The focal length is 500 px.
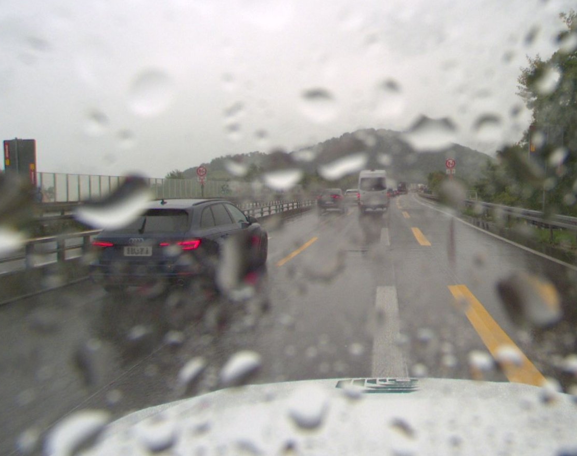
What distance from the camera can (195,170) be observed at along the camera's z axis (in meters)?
38.1

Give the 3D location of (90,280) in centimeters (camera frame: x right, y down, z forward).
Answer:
(-237, 61, 680)

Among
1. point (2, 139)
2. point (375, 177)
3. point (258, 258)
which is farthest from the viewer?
point (375, 177)

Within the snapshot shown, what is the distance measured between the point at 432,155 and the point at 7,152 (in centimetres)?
2644

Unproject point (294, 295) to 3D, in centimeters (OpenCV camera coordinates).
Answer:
(15, 96, 761)

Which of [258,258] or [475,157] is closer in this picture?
[258,258]

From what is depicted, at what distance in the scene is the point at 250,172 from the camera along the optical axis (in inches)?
1514

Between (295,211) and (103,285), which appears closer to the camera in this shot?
(103,285)

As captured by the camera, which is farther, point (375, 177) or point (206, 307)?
point (375, 177)

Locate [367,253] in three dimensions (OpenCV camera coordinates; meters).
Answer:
(4.82, 1.49, 29.54)

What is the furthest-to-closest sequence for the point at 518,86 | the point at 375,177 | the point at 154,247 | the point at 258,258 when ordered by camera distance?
the point at 375,177, the point at 518,86, the point at 258,258, the point at 154,247

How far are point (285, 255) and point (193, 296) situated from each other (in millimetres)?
5566

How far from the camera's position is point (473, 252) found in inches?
1417

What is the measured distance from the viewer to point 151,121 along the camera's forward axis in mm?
37076

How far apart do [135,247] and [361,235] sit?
77.6 feet

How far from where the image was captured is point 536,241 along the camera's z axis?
14.0 metres

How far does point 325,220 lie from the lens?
3251 cm

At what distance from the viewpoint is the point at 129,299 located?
6809 mm

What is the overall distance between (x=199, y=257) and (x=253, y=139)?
104ft

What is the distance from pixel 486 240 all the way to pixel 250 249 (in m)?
30.1

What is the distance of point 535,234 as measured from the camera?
14343 mm

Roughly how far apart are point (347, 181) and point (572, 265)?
67.8ft

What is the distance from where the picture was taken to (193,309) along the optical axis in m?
6.83
